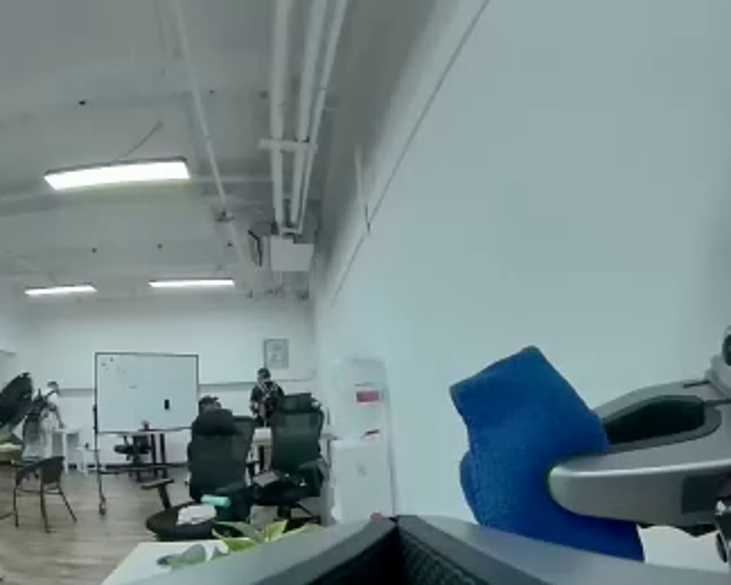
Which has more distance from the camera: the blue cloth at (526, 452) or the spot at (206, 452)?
spot at (206, 452)

